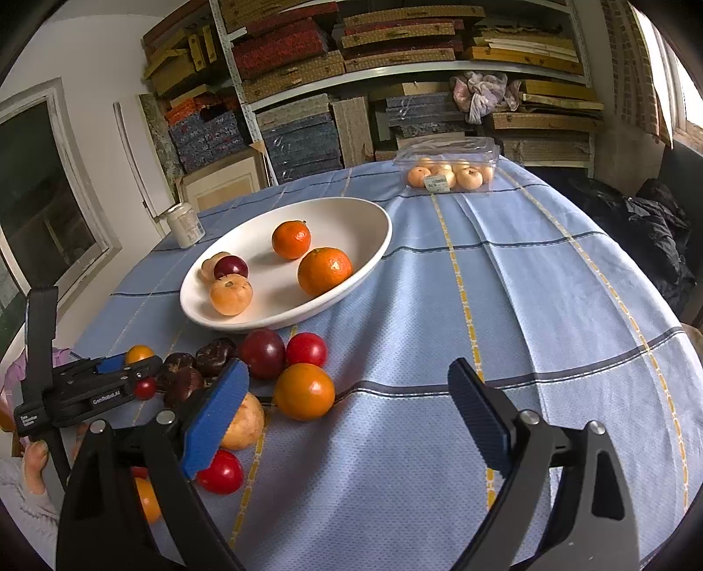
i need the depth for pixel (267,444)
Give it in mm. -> 160 millimetres
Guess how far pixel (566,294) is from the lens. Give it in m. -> 0.187 metres
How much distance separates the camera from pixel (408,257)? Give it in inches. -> 11.1 inches
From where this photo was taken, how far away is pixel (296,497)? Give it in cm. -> 12.4 centimetres
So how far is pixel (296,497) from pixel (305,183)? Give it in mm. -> 615 millimetres
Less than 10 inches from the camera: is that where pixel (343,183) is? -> No
